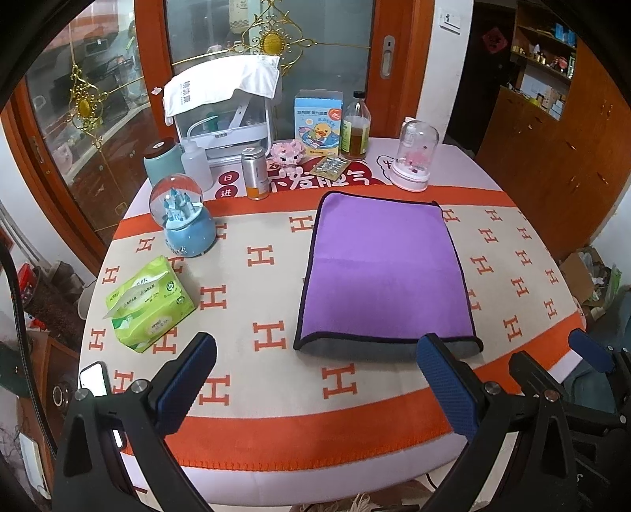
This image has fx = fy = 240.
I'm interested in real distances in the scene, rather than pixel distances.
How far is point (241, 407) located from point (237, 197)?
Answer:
0.428m
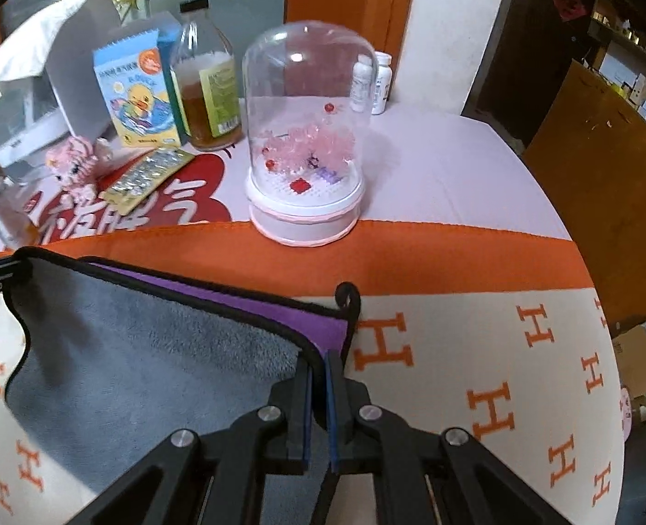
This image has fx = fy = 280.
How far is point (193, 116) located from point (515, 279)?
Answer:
0.397m
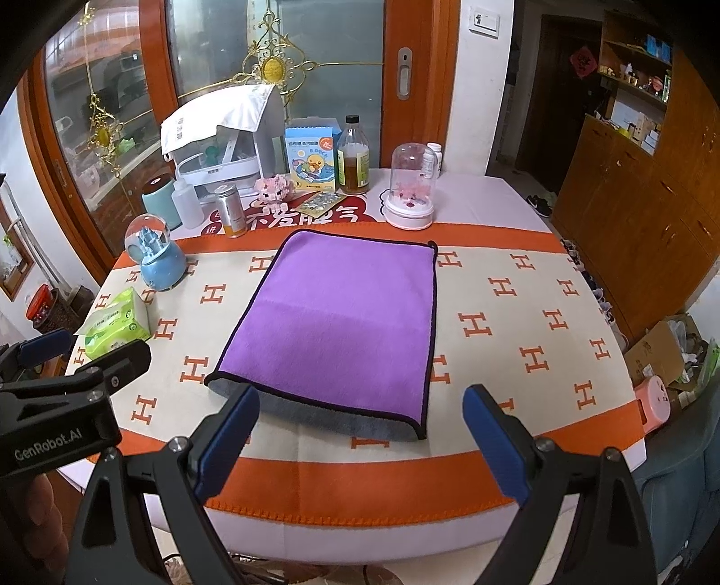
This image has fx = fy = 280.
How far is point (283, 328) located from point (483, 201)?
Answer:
0.590m
